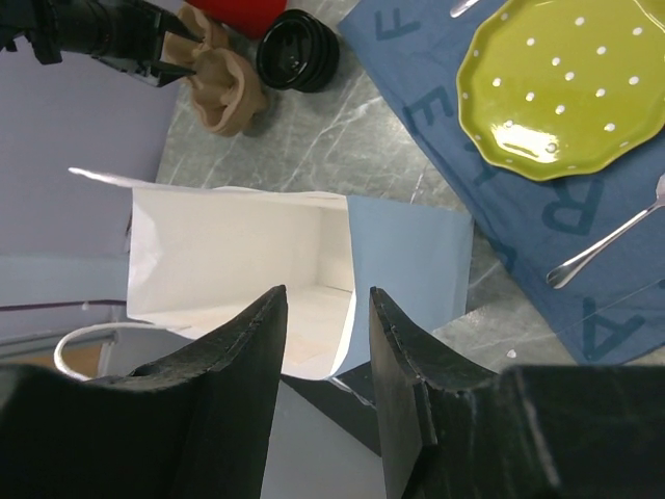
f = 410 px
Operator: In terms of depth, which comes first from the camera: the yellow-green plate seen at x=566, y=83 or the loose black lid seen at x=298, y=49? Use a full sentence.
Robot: Comparing the yellow-green plate seen at x=566, y=83 and the loose black lid seen at x=298, y=49, the smaller distance from the camera belongs to the yellow-green plate.
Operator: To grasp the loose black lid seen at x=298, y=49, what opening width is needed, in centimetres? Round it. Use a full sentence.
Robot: The width across the loose black lid seen at x=298, y=49 works out to 10 cm.
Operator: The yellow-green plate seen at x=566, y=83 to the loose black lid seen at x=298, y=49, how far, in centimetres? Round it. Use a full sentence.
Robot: The 3D distance between the yellow-green plate seen at x=566, y=83 and the loose black lid seen at x=298, y=49 comes to 31 cm.
